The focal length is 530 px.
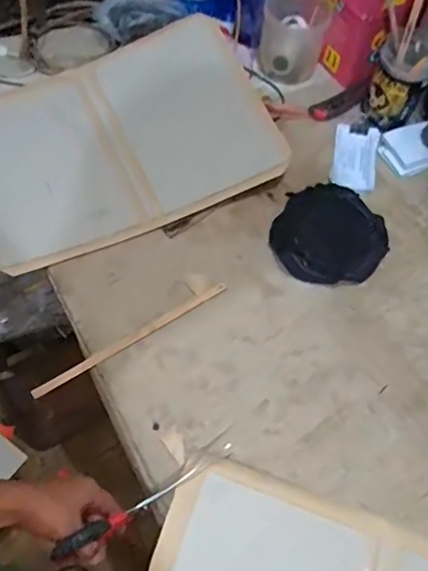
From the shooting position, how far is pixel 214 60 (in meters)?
0.87

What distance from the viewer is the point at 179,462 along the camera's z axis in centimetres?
64.2

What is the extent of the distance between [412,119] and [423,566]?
2.220 feet

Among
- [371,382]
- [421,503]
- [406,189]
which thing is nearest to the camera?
[421,503]

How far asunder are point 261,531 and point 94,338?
36.1cm

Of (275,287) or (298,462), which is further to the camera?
(275,287)

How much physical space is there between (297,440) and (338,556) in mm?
171

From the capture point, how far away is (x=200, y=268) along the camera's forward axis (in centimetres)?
76.6

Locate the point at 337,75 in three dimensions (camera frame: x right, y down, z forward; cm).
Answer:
(22.2, -37.8, 95.8)

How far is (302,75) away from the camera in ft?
3.16

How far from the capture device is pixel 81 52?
95.4 cm

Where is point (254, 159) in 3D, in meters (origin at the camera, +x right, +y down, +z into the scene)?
(0.062, -0.195, 0.822)

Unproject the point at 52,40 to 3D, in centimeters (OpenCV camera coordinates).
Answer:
(-29.1, -44.0, 95.7)

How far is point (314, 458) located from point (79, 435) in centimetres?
86.4

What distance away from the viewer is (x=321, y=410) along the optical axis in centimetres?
68.7

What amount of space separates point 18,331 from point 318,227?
629 mm

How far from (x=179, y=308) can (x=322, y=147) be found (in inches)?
14.99

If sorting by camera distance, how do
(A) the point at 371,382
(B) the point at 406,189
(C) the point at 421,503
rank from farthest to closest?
(B) the point at 406,189 > (A) the point at 371,382 > (C) the point at 421,503

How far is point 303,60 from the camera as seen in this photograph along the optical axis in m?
0.94

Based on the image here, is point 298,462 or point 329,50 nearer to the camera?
point 298,462

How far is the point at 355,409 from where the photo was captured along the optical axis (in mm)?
691

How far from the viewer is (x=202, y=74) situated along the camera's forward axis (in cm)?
87.1
